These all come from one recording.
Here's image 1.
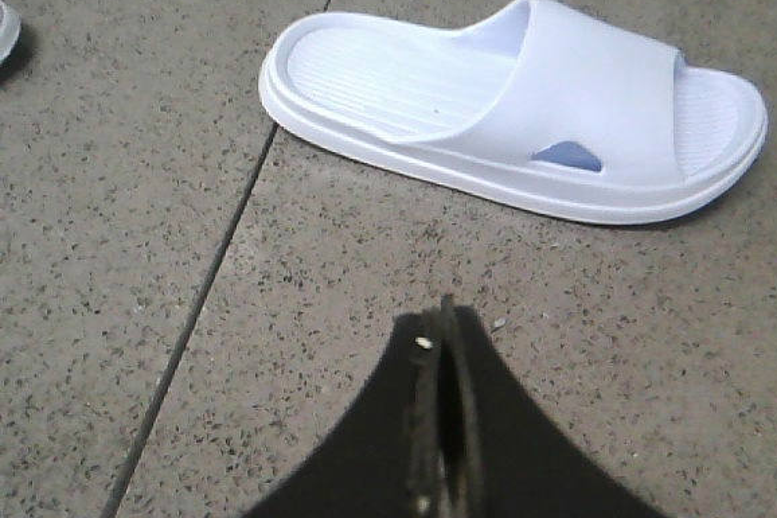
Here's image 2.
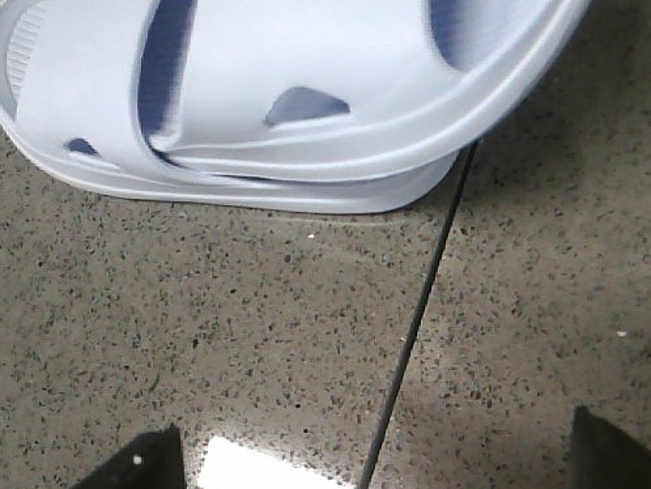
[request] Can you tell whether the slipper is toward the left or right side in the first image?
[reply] Right
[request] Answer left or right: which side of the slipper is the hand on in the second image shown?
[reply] Right
